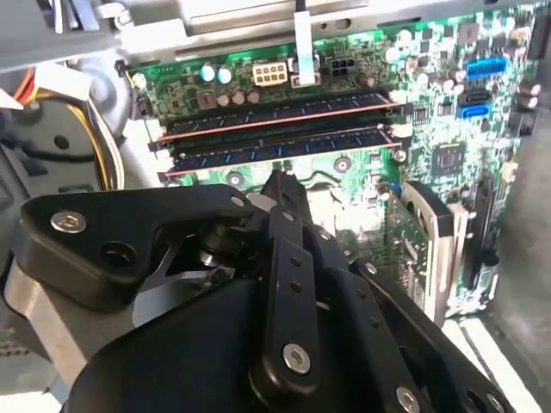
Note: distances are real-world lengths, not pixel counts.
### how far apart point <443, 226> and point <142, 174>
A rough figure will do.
approx. 20 centimeters

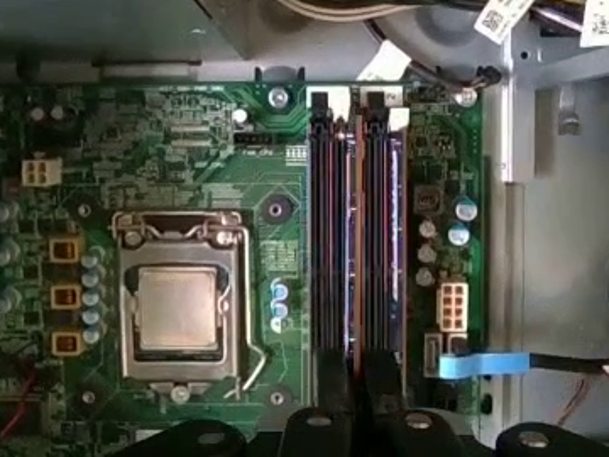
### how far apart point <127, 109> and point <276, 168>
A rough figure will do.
approx. 6 centimeters

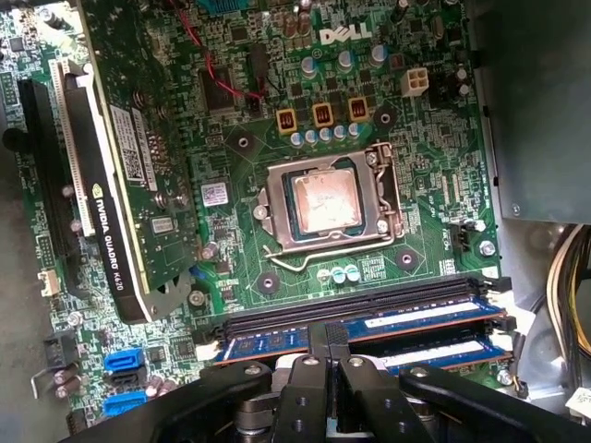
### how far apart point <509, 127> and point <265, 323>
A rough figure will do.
approx. 16 centimeters

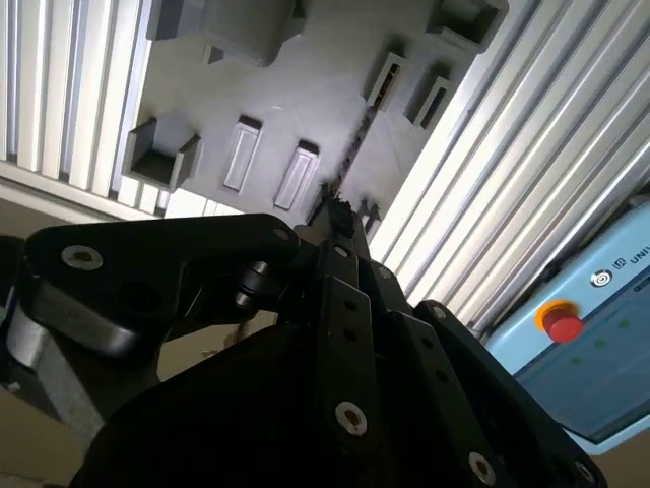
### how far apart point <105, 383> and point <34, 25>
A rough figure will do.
approx. 32 centimeters

